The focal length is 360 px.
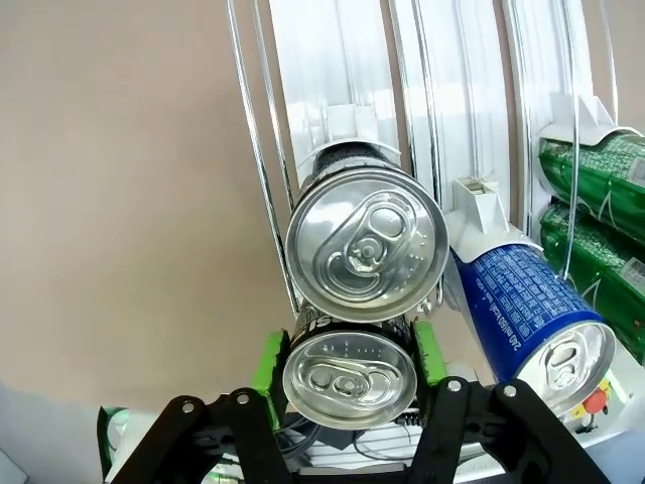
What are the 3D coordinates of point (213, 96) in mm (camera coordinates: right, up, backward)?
(-74, 104, -209)

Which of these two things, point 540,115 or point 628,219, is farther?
point 540,115

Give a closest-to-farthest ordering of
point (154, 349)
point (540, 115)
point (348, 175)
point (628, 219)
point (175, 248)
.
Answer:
point (348, 175), point (628, 219), point (540, 115), point (175, 248), point (154, 349)

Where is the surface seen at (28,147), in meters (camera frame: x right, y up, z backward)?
(-0.248, 0.093, -0.217)

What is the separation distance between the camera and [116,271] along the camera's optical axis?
26.2 cm

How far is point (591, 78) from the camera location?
0.188 m

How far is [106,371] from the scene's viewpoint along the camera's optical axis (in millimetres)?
310

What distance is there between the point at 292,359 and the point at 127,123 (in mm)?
199

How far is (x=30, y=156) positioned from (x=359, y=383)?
0.304m

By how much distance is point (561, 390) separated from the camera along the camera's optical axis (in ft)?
0.400

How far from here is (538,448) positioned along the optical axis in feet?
0.262

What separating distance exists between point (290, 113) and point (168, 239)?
0.127 meters

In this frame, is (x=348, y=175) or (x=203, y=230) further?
(x=203, y=230)

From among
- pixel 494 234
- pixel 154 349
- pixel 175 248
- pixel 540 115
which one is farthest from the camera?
pixel 154 349

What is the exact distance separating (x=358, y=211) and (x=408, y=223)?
1.6 cm

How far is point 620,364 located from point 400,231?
0.588 m

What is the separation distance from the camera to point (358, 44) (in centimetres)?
19.1

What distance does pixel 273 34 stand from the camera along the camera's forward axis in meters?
0.192

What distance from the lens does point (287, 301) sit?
270 mm

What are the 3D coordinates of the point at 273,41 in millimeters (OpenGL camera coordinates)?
(-34, 134, -194)

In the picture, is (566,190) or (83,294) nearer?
(566,190)

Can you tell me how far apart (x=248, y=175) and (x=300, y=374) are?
0.467 ft

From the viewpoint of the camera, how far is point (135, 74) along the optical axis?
0.200 m
